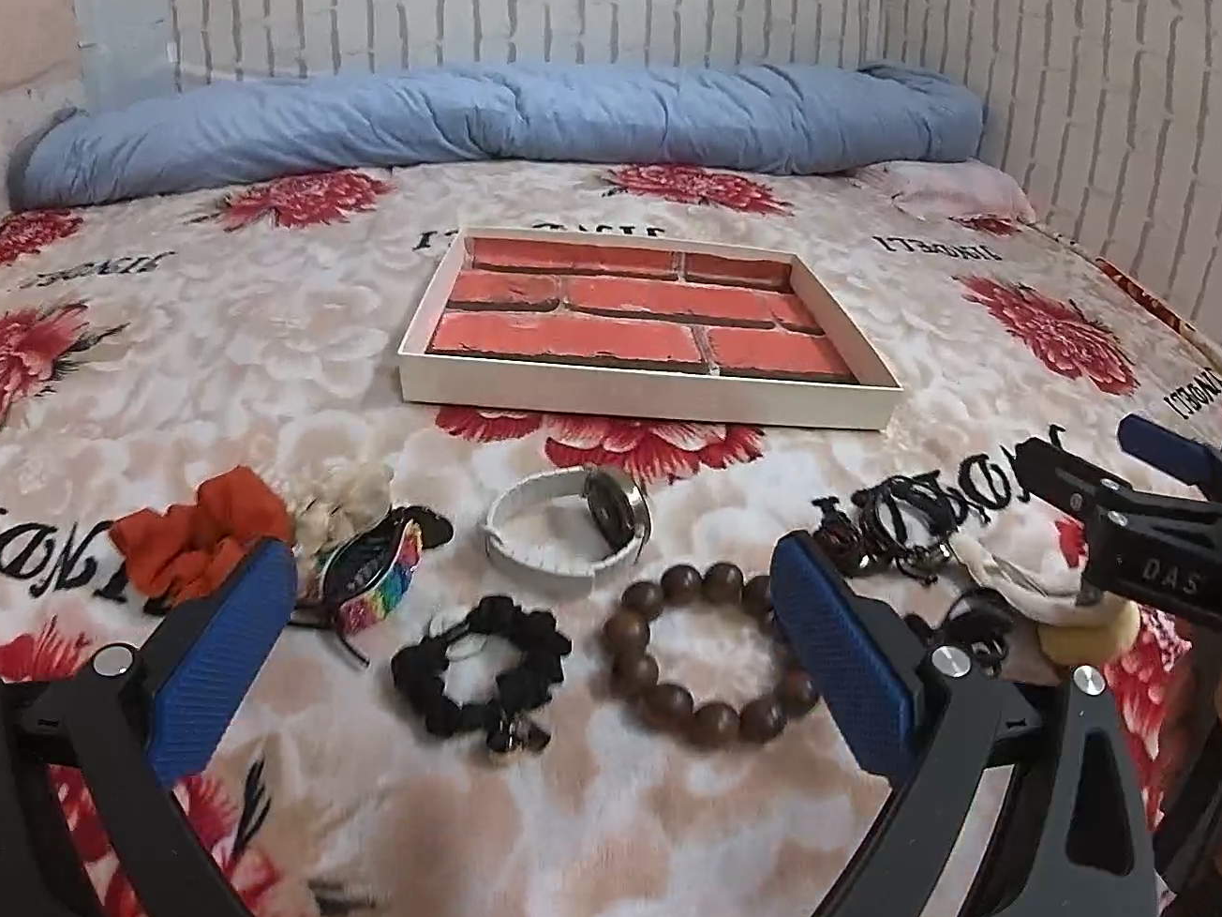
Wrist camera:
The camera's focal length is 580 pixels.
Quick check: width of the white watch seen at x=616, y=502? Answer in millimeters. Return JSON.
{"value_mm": 74}

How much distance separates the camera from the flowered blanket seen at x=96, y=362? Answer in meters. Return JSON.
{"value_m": 0.384}

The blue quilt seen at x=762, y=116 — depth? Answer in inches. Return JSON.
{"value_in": 35.7}

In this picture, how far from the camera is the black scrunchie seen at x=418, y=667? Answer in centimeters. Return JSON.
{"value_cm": 19.6}

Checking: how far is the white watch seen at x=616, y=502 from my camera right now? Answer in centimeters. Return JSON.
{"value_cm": 26.1}

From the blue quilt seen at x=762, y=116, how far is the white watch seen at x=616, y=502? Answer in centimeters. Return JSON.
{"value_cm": 91.3}

